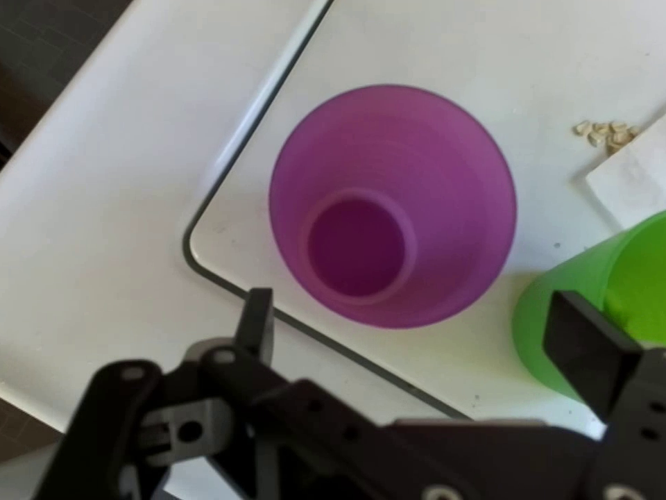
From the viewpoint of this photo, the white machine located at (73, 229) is 0.22 metres away.
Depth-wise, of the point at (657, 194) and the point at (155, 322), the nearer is the point at (155, 322).
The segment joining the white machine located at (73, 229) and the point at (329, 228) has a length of 0.11 metres.
